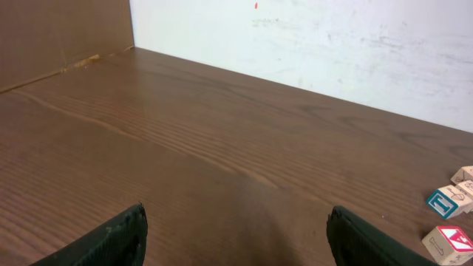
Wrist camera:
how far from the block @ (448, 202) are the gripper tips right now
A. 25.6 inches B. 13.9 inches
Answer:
B.
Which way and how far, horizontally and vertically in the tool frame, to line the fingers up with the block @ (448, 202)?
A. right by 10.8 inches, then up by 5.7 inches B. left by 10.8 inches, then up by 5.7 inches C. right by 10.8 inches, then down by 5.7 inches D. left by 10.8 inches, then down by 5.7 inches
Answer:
C.
